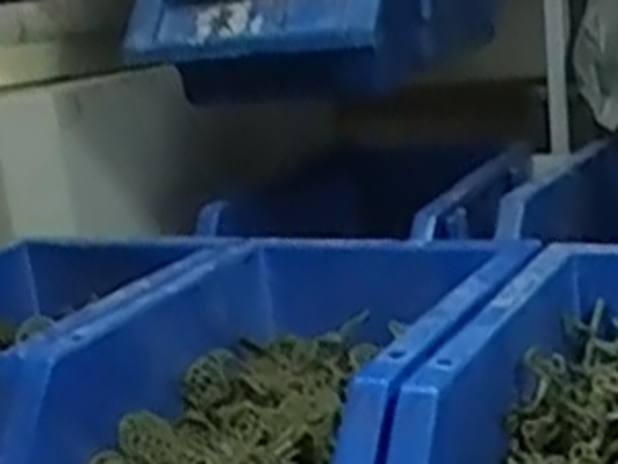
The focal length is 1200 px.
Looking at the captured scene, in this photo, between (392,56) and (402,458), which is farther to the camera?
(392,56)

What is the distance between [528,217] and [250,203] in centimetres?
16.0

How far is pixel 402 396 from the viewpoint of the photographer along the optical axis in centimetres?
30.6

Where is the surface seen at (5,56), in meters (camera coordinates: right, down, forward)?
(-0.152, -0.087, 0.606)

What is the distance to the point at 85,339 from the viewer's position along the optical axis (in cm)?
38.3

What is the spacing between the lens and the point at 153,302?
1.372ft

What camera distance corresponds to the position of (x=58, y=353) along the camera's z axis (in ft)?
1.211

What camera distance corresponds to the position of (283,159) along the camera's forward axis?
65.0 centimetres

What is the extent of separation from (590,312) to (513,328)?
67 mm

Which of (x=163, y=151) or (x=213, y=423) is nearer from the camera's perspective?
(x=213, y=423)

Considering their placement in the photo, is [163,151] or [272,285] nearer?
[272,285]

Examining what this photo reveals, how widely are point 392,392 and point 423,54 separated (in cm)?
23.4

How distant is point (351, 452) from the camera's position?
30.4 cm

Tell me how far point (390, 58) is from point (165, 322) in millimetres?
153

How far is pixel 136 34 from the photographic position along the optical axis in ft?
1.698

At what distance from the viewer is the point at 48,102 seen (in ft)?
1.910

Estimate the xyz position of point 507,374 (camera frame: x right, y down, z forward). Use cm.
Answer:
(5.8, 4.1, 34.8)

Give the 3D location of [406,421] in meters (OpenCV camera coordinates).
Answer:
(0.025, 0.048, 0.303)

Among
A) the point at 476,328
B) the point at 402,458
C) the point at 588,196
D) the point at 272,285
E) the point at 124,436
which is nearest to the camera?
the point at 402,458

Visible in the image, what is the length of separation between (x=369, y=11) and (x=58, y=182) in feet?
0.647

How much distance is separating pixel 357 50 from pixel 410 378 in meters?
0.196

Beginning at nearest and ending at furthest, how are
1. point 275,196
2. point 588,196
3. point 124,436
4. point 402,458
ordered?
point 402,458 → point 124,436 → point 588,196 → point 275,196

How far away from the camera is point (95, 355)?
38.6 centimetres
